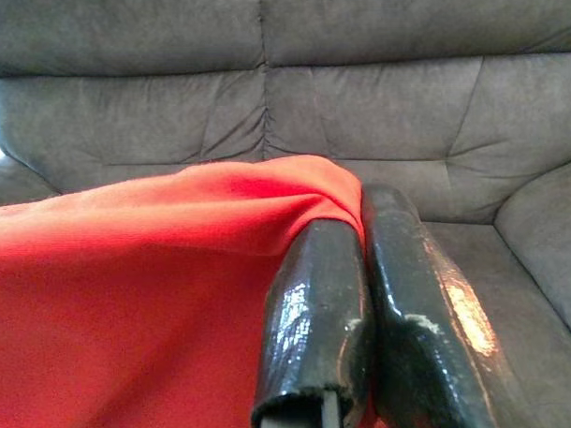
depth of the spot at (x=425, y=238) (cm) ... 6.8
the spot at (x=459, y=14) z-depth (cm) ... 63.4
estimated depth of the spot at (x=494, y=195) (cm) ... 71.5
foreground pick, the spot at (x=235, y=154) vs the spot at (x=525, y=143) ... spot at (x=525, y=143)
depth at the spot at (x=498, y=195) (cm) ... 71.4
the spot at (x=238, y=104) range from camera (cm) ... 78.8
